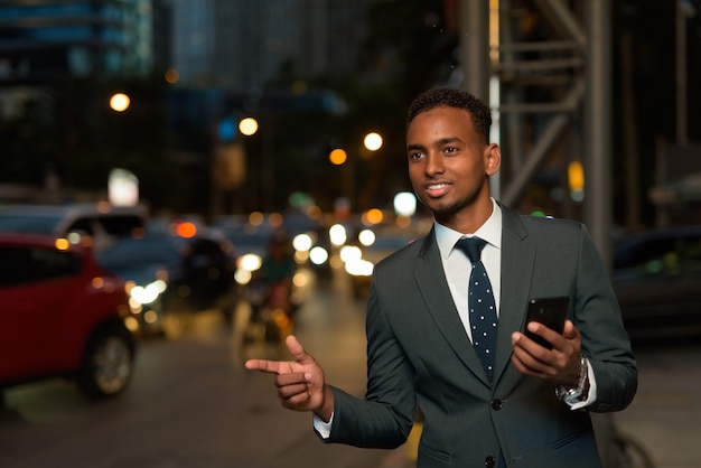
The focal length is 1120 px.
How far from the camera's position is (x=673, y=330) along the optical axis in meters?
15.6

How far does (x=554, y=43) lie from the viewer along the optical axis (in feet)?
26.4

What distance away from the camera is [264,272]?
15688 millimetres

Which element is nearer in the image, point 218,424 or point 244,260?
point 218,424

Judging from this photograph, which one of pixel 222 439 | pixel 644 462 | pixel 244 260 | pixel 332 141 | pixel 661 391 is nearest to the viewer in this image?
pixel 644 462

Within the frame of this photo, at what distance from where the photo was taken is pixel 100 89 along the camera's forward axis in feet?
198

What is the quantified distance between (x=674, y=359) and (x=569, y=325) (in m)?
12.9

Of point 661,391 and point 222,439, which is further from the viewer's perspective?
point 661,391

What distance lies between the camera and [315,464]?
334 inches

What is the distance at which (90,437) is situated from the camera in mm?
9578

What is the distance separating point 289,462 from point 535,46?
3.67 m

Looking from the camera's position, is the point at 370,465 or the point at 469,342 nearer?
the point at 469,342

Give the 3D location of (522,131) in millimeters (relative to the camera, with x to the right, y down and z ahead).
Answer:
(1606, -958, 10477)

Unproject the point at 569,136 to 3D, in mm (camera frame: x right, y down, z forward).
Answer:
(1986, -889, 10172)

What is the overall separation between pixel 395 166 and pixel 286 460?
2378 inches

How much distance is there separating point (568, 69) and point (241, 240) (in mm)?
16986

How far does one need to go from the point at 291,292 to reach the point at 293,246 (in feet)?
57.8

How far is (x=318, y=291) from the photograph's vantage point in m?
28.5

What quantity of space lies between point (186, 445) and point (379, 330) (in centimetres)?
644

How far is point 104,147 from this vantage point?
61375 mm

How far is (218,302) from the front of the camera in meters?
19.9

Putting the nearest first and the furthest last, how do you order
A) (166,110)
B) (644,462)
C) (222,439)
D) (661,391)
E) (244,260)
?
(644,462), (222,439), (661,391), (244,260), (166,110)

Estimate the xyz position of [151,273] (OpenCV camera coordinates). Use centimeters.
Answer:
(-298, 60, 1678)
